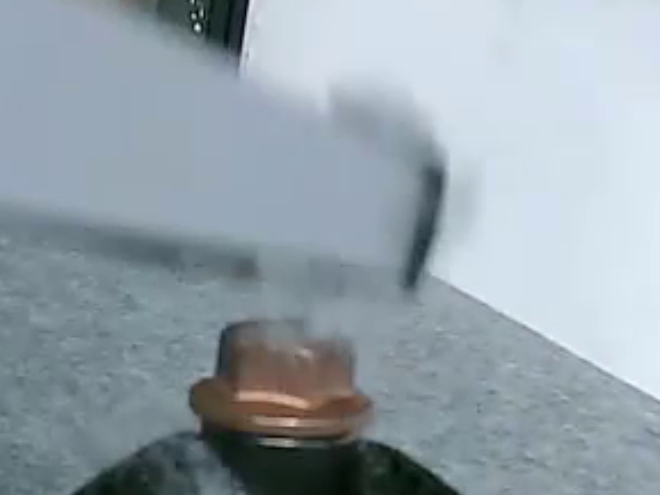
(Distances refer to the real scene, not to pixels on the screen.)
The distance from point (396, 65) to point (478, 26) is 7.0 centimeters.
The camera sees point (478, 26) at a depth of 61.6 centimeters.
The distance between the lens and point (505, 181) is 61.0 centimeters.
From the camera's viewpoint, the farther of point (23, 368) and point (26, 242) is point (26, 242).
Looking at point (642, 290) and point (396, 65), what sits nearer the lens is point (642, 290).
The estimated distance from point (26, 242) to point (23, 368) is 15.1 centimeters.
The camera is separated from point (448, 80) by 63.5 centimeters.
